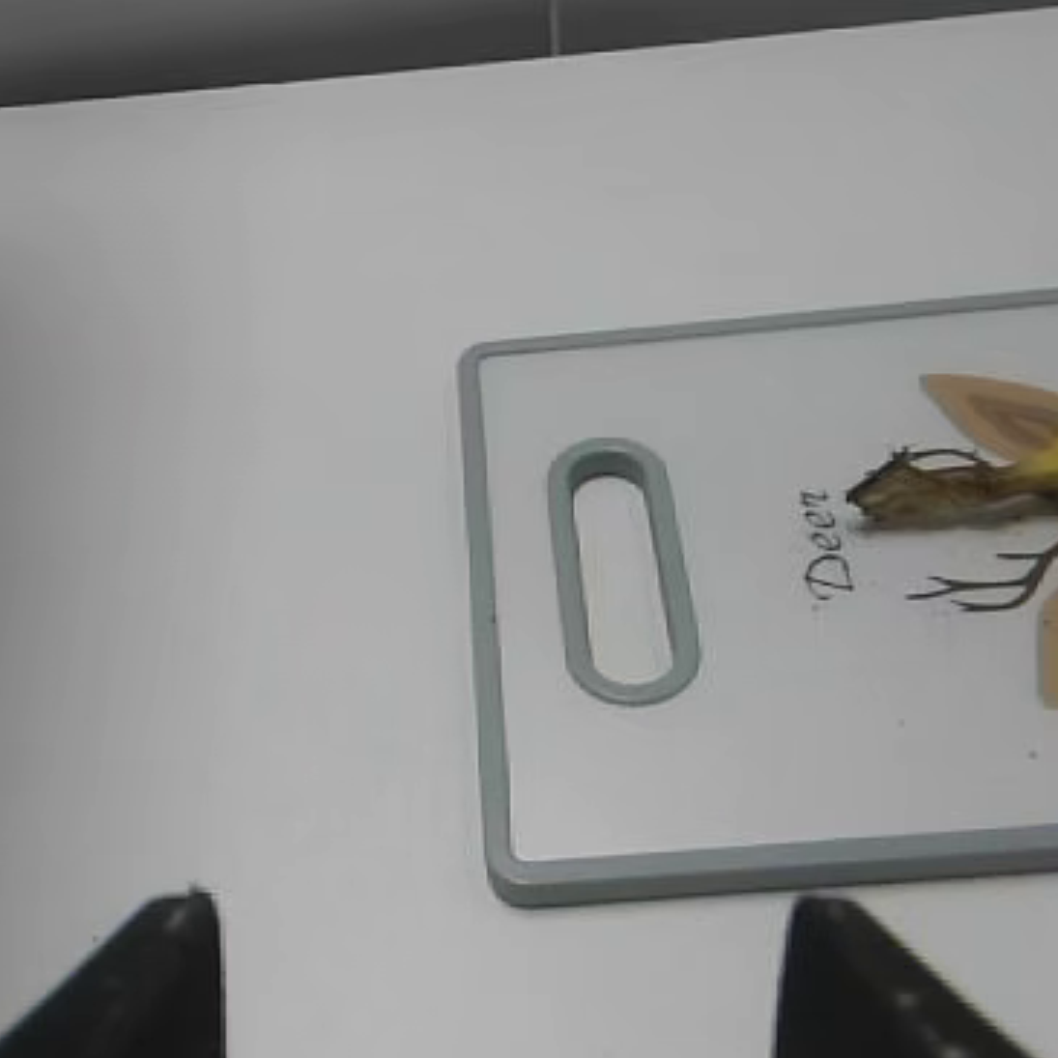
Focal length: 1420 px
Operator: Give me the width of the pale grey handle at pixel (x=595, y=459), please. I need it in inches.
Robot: About 1.6 inches.
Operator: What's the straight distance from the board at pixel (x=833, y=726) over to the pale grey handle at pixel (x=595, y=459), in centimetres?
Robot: About 13.0 centimetres.
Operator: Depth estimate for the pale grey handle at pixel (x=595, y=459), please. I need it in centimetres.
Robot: About 48.2 centimetres.
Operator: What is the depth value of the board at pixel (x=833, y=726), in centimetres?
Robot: About 40.4 centimetres.
